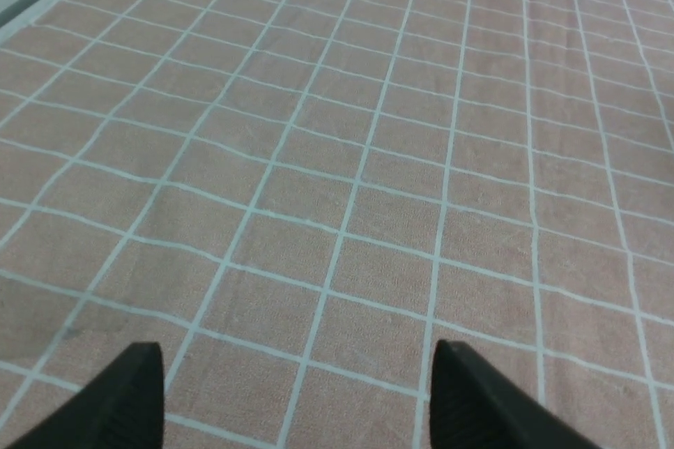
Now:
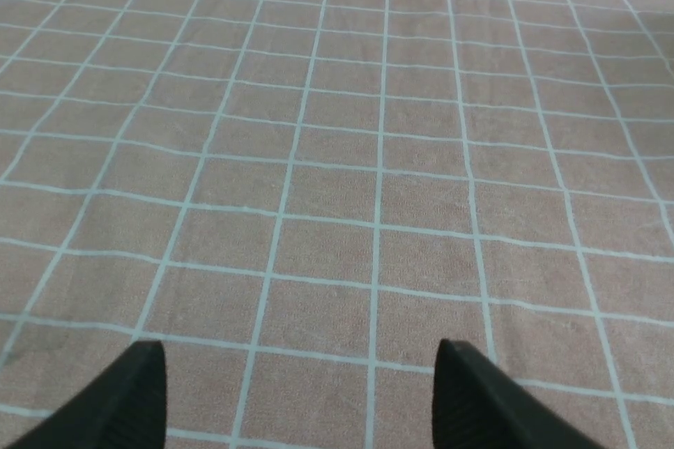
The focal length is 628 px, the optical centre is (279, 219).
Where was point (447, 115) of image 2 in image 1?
[516, 159]
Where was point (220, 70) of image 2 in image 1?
[295, 81]
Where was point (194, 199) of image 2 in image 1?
[259, 205]
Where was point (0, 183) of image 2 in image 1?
[74, 161]
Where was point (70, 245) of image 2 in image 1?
[137, 232]
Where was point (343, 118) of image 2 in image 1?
[412, 147]
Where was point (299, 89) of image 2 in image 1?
[370, 111]
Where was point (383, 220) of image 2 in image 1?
[442, 254]
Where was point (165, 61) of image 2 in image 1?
[242, 64]
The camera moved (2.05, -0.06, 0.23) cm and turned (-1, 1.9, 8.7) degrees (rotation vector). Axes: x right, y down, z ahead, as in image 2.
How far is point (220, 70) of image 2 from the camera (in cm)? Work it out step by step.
Match in image 1: (295, 81)
Lens distortion: small
Corrected for the turn = (295, 81) rotated by (1, -1.9, -8.7) degrees = (252, 70)
Shift in x = 252 − 220 = 32 px
Pixels from centre = 252 − 279 = -27 px
Depth = (focal length × move right − pixels from centre × move ahead) ÷ shift = (628 × 2.05 − (-27) × 0.23) ÷ 32 = (1287.4 − (-6.21)) ÷ 32 = 1293.61 ÷ 32 = 40.4 cm
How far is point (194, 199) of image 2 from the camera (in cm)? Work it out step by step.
Match in image 1: (259, 205)
Lens distortion: small
Corrected for the turn = (259, 205) rotated by (1, -1.9, -8.7) degrees = (235, 199)
Shift in x = 235 − 194 = 41 px
Pixels from centre = 235 − 279 = -44 px
Depth = (focal length × move right − pixels from centre × move ahead) ÷ shift = (628 × 2.05 − (-44) × 0.23) ÷ 41 = (1287.4 − (-10.12)) ÷ 41 = 1297.52 ÷ 41 = 31.6 cm
